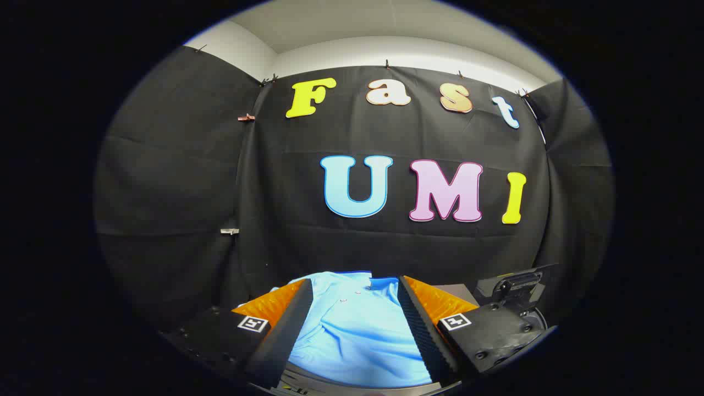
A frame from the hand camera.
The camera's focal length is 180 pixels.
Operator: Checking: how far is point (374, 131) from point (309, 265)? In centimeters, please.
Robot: 83.0 centimeters.
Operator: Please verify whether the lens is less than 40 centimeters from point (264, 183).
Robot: Nope.
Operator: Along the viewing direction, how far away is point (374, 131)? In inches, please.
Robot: 30.7 inches.
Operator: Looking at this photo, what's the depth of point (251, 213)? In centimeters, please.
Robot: 86.6 centimeters.
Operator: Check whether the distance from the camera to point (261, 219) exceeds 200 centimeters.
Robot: Nope.
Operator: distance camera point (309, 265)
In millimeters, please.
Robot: 835 millimeters.
